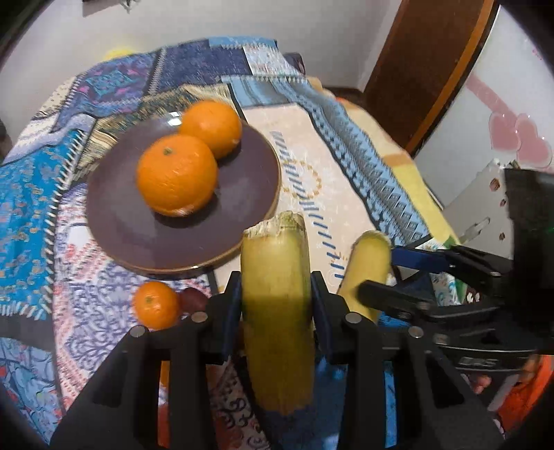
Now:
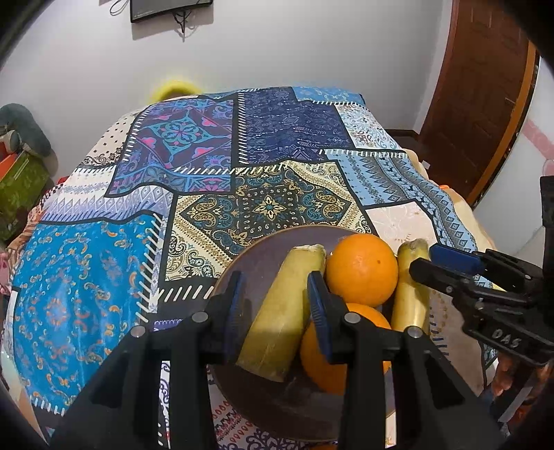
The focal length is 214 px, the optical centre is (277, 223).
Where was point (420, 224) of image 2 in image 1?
[294, 115]
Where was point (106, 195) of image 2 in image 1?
[49, 132]
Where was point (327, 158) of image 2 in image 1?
[221, 81]
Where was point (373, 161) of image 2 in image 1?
[268, 83]
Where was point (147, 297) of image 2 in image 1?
[64, 180]
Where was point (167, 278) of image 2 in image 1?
[79, 167]
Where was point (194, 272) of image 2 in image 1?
[96, 157]
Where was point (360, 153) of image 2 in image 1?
[256, 78]
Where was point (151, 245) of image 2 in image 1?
[73, 148]
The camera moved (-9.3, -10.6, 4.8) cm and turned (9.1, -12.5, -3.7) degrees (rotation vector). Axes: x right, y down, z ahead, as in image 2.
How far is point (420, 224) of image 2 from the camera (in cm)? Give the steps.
Match in image 1: (294, 115)
Lens distortion: too large to triangulate
Depth by eye ~ 23.9 cm
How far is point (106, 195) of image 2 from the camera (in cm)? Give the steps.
Match in image 1: (49, 132)
Lens distortion: too large to triangulate
Depth by eye ~ 22.8 cm
